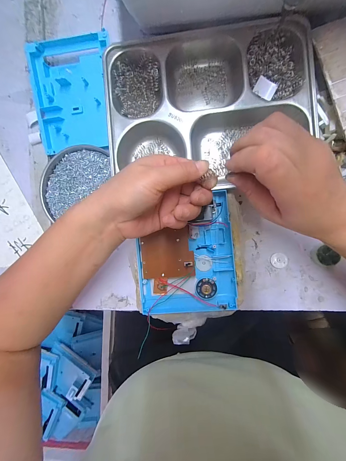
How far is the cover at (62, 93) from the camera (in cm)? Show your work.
Edge pixels: (54, 39), (54, 155)
Real size ≈ 17.6 cm
Apparent size = 155 - 39 = 116 px
Focal length ≈ 210 px
Distance = focal length · real size / apparent size = 210 · 17.6 / 116 = 31.9 cm
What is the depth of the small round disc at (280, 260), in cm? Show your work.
Edge pixels: (269, 260), (288, 260)
Real size ≈ 2.8 cm
Apparent size = 288 - 269 = 19 px
Distance = focal length · real size / apparent size = 210 · 2.8 / 19 = 30.9 cm
